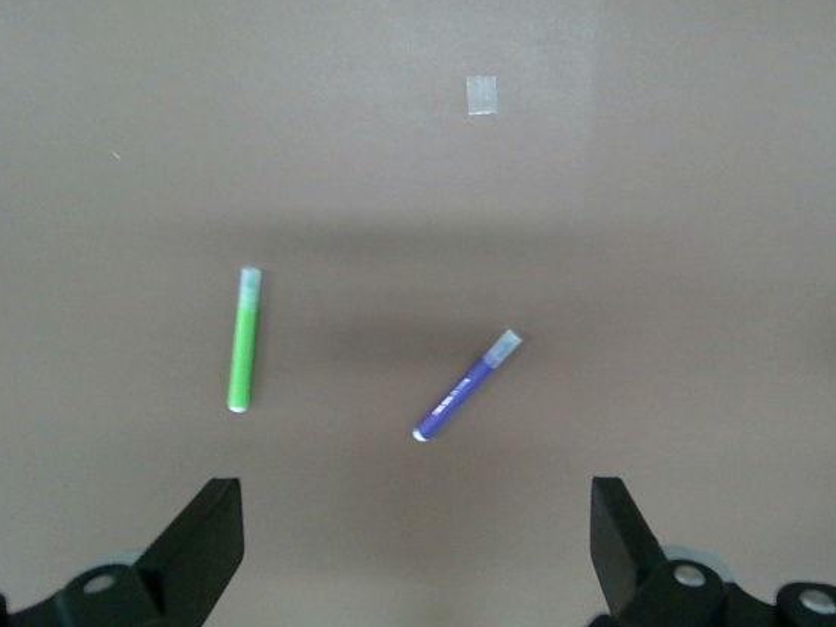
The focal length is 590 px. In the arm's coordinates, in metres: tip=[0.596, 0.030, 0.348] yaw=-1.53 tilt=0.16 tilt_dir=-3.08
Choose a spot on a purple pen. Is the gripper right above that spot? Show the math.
Purple pen: pixel (508, 340)
Spot straight below the gripper: (441, 236)
Gap right in the image ≈ 0.059 m
Gap up in the image ≈ -0.097 m
Image right, in the arm's axes = (cos(yaw), sin(yaw)) = (cos(-1.53), sin(-1.53)) = (0.041, -0.999)
Image up, in the arm's axes = (-sin(yaw), cos(yaw)) = (0.999, 0.041)
Move = gap right × image right + gap up × image up = 0.059 × (0.041, -0.999) + (-0.097) × (0.999, 0.041) = (-0.094, -0.063) m
New position = tip + move = (0.596, 0.030) + (-0.094, -0.063) = (0.502, -0.033) m
Distance to move = √((-0.094)² + (-0.063)²) = 0.113 m
Lined up (within 0.02 m)? 0.113 ≥ 0.02, so no
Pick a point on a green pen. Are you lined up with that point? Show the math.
Green pen: pixel (244, 333)
Spot straight below the gripper: (441, 236)
Gap right in the image ≈ -0.176 m
Gap up in the image ≈ -0.082 m
Image right, in the arm's axes = (cos(yaw), sin(yaw)) = (cos(-1.53), sin(-1.53)) = (0.041, -0.999)
Image up, in the arm's axes = (-sin(yaw), cos(yaw)) = (0.999, 0.041)
Move = gap right × image right + gap up × image up = -0.176 × (0.041, -0.999) + (-0.082) × (0.999, 0.041) = (-0.089, 0.172) m
New position = tip + move = (0.596, 0.030) + (-0.089, 0.172) = (0.507, 0.202) m
Distance to move = √((-0.089)² + 0.172²) = 0.194 m
Lined up (within 0.02 m)? 0.194 ≥ 0.02, so no
